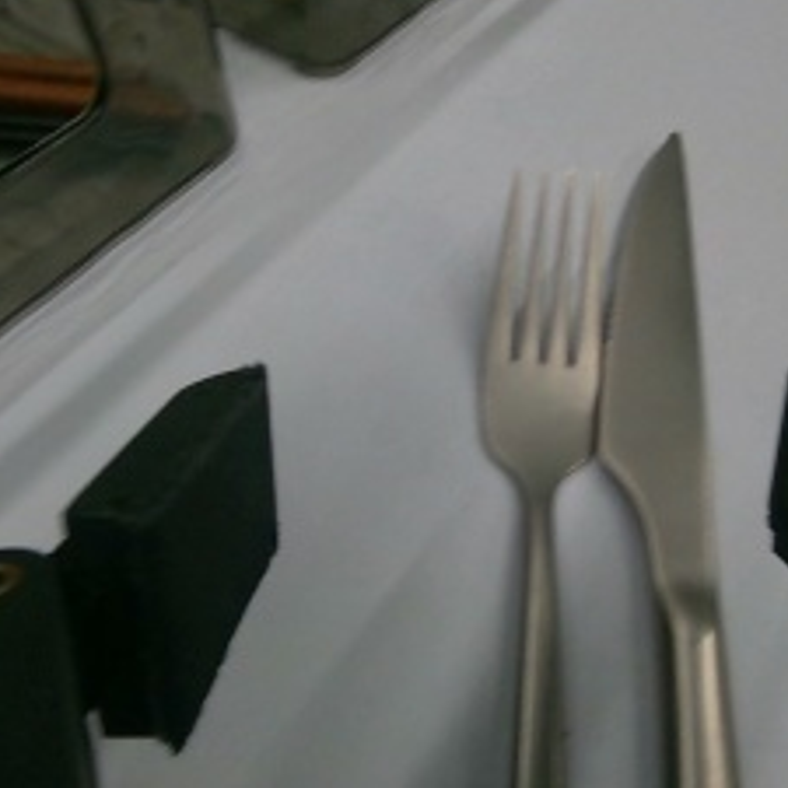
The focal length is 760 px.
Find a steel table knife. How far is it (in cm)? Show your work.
Position in the image: (653, 415)
Edges: (608, 468), (706, 460)
Size in pixels = sqrt((706 - 608)**2 + (468 - 460)**2) = 98 px
Physical size ~ 2.0 cm
Distance from the camera = focal length * physical size / size in pixels = 760 * 2.0 / 98 = 15.5 cm
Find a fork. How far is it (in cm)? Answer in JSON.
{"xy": [544, 355], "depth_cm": 16.3}
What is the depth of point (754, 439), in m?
0.155
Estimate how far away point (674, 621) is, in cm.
12.9
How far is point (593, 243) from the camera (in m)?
0.181
